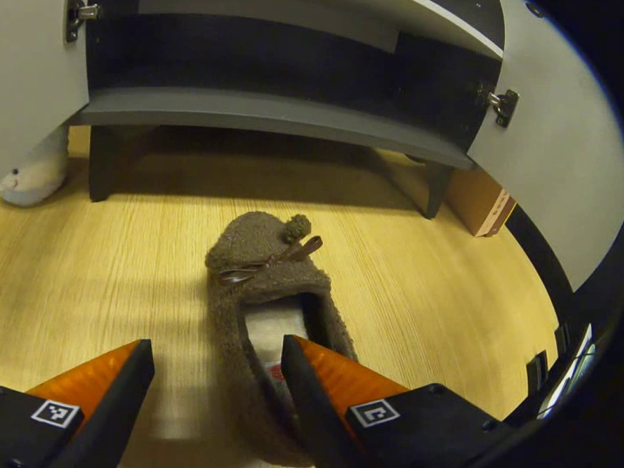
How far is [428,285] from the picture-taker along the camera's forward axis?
33.6 centimetres

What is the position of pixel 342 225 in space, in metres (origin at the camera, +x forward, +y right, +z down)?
(0.363, 0.040, -0.012)

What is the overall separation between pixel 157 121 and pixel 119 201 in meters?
0.134

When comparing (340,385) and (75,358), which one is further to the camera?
(75,358)

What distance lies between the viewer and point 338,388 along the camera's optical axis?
102mm

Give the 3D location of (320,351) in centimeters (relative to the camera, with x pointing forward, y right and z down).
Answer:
(13.8, 0.9, 7.0)

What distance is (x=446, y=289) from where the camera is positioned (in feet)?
1.121

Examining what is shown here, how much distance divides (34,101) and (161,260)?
20.5 centimetres

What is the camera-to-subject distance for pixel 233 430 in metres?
0.158

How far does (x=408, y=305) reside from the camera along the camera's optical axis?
30.2 cm

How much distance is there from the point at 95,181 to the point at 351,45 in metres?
0.543

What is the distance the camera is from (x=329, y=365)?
123 mm

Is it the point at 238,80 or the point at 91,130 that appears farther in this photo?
the point at 238,80

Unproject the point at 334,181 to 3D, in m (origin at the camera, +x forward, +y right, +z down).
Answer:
(0.438, 0.039, -0.092)

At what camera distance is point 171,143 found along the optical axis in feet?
1.292

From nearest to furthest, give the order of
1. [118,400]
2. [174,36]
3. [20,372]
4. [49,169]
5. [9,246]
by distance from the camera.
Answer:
1. [118,400]
2. [20,372]
3. [9,246]
4. [49,169]
5. [174,36]

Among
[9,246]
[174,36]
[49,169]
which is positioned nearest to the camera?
[9,246]

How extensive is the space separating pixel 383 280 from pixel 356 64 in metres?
0.476

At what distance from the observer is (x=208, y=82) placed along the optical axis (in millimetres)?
298

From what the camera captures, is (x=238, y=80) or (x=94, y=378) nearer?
(x=94, y=378)

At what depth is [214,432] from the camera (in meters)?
0.151

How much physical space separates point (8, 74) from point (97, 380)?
20.1 centimetres

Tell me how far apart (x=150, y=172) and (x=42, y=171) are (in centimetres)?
15.6
